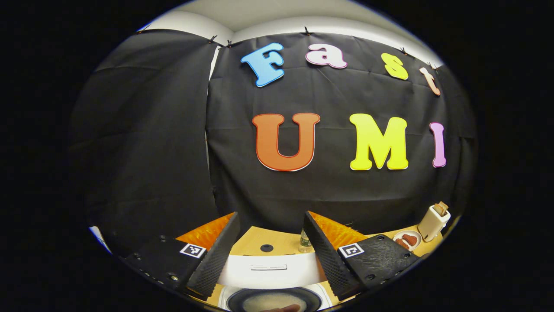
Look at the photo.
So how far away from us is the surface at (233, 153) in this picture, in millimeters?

633 mm

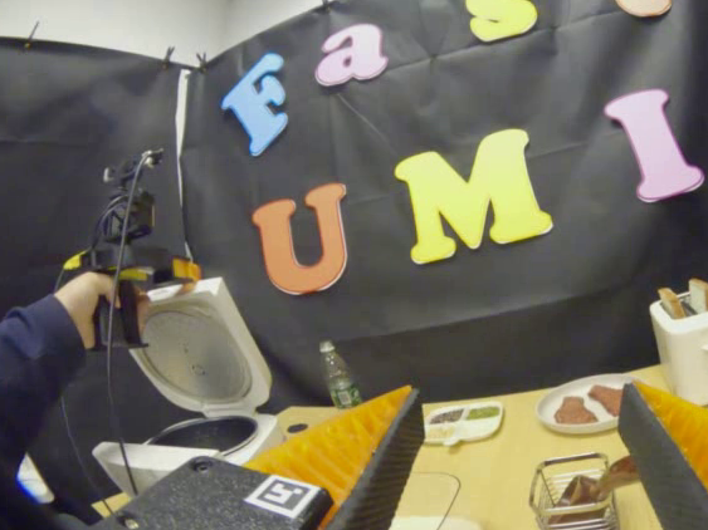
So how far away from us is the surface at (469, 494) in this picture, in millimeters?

462 mm

